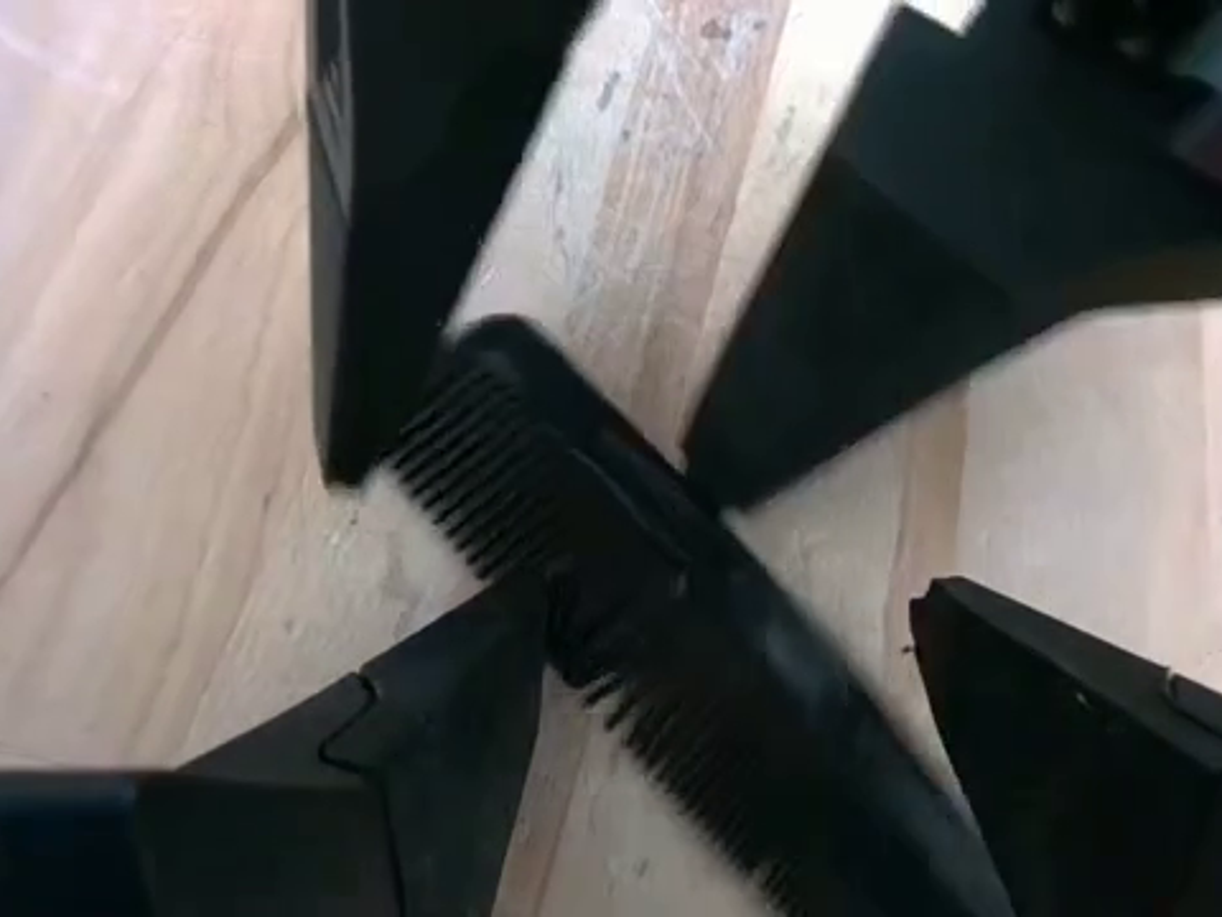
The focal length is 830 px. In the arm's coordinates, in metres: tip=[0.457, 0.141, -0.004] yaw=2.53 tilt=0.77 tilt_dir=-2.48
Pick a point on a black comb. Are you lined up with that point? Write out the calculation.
Black comb: pixel (686, 645)
Spot straight below the gripper: (726, 602)
Offset right in the picture ≈ -0.007 m
Offset up in the picture ≈ -0.007 m
Picture right, in the arm's axes = (cos(yaw), sin(yaw)) = (cos(2.53), sin(2.53)) = (-0.819, 0.574)
Picture up, in the arm's axes = (-sin(yaw), cos(yaw)) = (-0.574, -0.819)
Move = offset right · picture right + offset up · picture up = -0.007 · (-0.819, 0.574) + (-0.007) · (-0.574, -0.819) = (0.010, 0.002) m
New position = tip + move = (0.457, 0.141) + (0.010, 0.002) = (0.467, 0.143) m
Length of the move = √(0.010² + 0.002²) = 0.010 m
Lined up (within 0.02 m)? 0.010 < 0.02, so yes
